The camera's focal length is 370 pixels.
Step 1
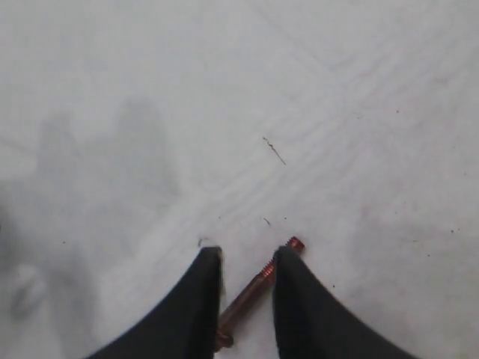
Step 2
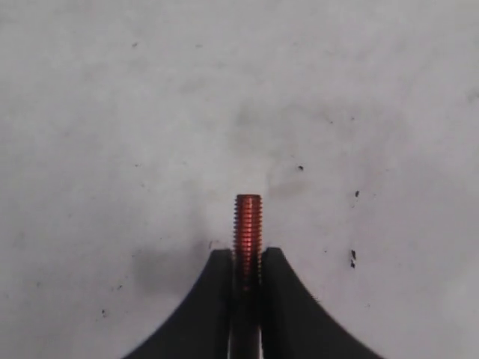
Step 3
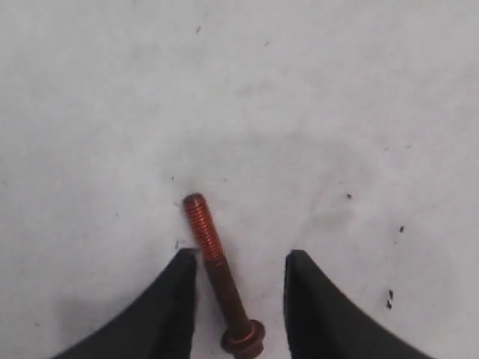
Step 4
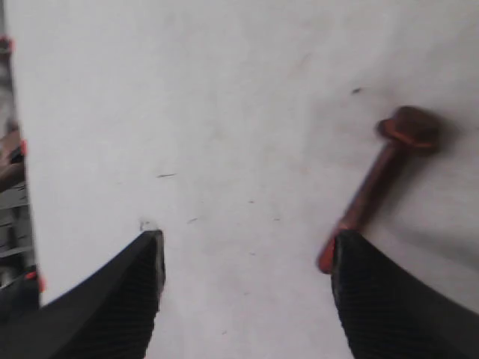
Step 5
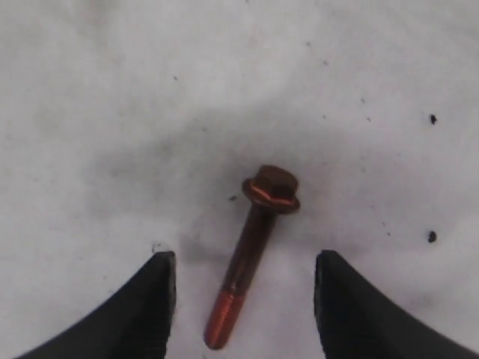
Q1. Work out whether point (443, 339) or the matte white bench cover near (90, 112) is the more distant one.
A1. matte white bench cover near (90, 112)

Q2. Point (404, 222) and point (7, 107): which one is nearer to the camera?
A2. point (7, 107)

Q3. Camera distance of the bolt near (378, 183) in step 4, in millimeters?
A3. 127

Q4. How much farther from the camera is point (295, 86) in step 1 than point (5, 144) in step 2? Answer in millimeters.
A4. 55

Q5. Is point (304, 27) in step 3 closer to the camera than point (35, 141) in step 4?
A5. Yes

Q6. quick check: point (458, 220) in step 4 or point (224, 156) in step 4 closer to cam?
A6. point (458, 220) in step 4

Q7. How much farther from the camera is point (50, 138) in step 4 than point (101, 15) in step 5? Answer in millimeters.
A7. 299

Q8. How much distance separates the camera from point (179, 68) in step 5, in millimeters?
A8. 122

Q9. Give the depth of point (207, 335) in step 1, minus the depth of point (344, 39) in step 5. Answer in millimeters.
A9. -56

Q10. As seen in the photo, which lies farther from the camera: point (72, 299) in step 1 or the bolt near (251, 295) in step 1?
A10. point (72, 299) in step 1

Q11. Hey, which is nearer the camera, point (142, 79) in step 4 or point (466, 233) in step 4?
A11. point (466, 233) in step 4

